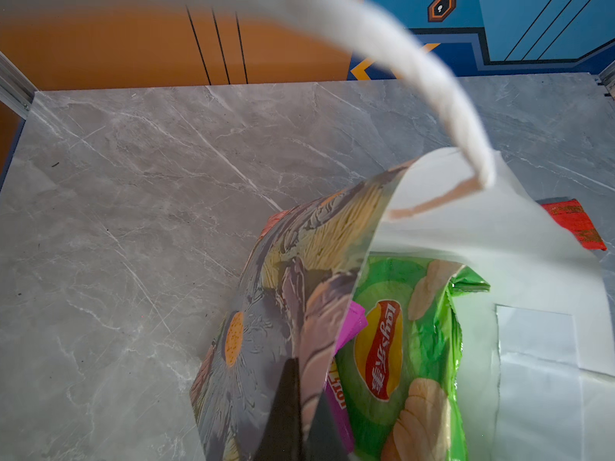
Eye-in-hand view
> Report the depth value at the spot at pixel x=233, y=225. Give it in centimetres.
39.3 cm
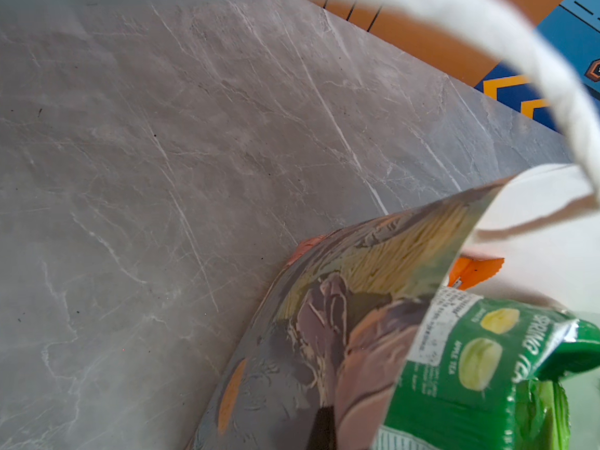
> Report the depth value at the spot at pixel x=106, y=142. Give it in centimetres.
35.3 cm
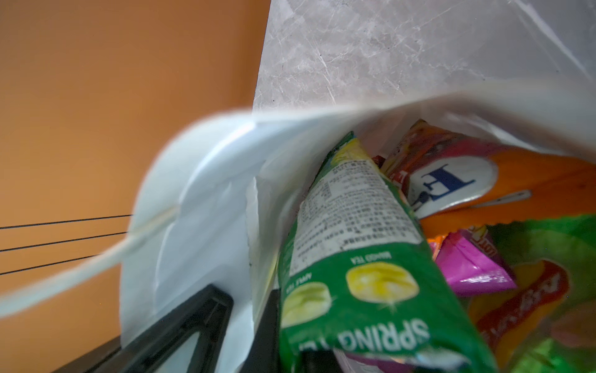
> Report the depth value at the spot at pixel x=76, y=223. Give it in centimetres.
37.3 cm
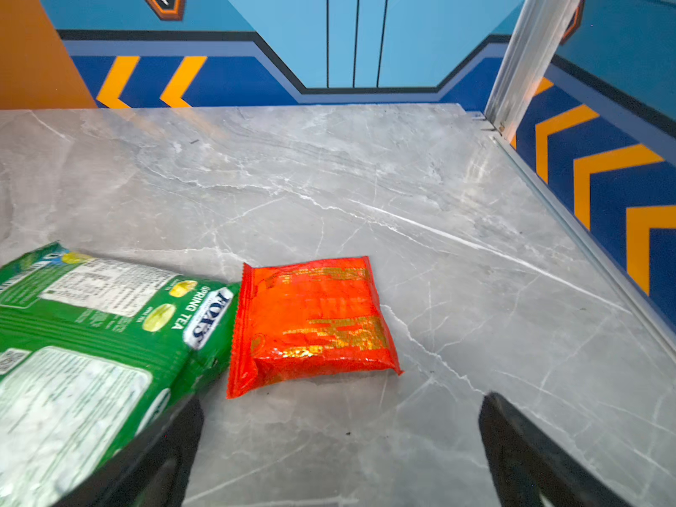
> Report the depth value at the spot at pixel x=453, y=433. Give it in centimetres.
15.7 cm
